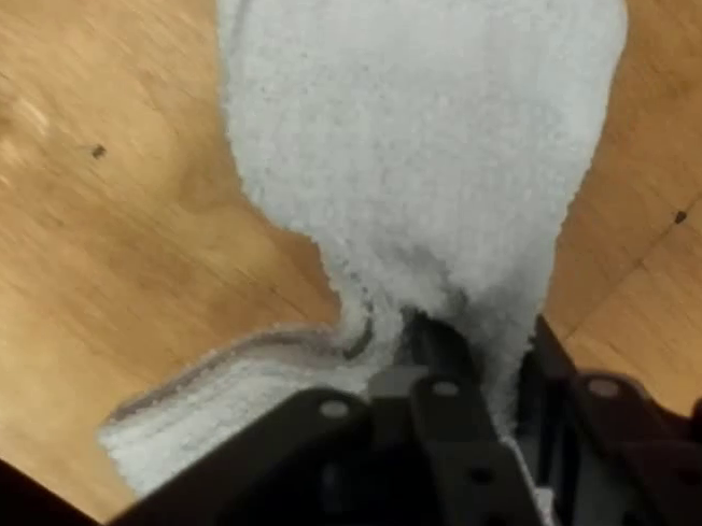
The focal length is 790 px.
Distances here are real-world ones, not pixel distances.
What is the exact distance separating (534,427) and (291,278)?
0.767ft

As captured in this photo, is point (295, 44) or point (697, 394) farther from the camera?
point (697, 394)

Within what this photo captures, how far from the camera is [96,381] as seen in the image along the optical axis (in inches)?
14.72

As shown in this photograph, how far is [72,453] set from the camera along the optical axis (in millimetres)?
383

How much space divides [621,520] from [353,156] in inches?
3.08

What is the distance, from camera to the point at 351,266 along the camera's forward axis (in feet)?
0.509

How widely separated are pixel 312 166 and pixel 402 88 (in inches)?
0.87

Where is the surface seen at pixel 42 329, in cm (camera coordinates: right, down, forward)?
(-14.3, 3.1, 36.4)

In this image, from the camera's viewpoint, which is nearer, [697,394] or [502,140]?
[502,140]

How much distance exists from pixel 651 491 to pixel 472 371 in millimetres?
48

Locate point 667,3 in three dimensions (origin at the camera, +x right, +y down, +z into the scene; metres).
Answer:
(0.139, -0.115, 0.349)

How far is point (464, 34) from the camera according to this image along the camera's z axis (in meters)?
0.146

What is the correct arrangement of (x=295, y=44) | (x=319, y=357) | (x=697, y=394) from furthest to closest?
(x=697, y=394) > (x=319, y=357) > (x=295, y=44)

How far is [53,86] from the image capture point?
33.5cm

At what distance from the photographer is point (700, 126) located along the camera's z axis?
14.41 inches

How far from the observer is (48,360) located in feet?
1.210

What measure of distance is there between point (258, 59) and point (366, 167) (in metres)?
0.028

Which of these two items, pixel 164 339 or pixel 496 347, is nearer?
pixel 496 347

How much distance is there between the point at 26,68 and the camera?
1.088 ft

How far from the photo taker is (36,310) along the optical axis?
0.361 meters

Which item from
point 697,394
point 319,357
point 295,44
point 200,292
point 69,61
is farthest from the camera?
point 697,394

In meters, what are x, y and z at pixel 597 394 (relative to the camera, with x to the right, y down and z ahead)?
(0.039, 0.021, 0.127)

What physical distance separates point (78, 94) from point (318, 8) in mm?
223
